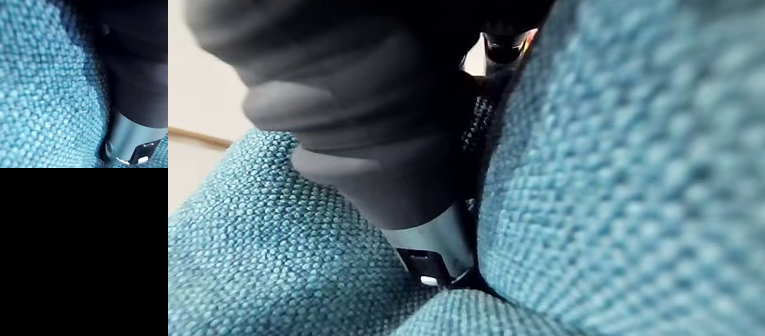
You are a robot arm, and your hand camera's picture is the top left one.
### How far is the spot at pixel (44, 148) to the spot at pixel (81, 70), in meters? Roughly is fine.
0.03m

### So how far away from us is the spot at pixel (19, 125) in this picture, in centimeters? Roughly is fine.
6cm

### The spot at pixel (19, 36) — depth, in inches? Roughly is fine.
2in

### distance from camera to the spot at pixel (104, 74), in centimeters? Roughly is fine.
7cm

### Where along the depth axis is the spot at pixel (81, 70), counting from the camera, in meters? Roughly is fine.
0.07m

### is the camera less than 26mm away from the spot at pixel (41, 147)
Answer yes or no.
no

